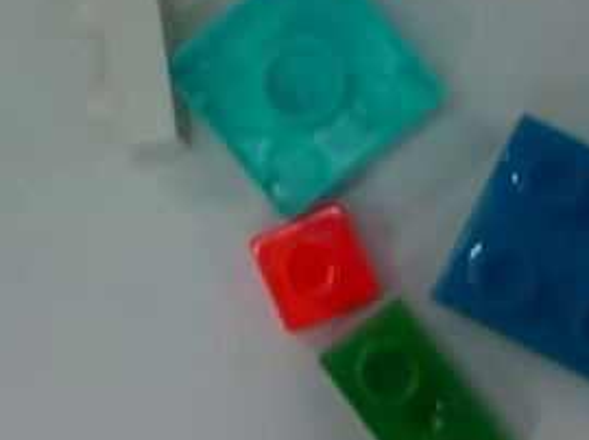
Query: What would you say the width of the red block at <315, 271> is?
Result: 1.5 centimetres
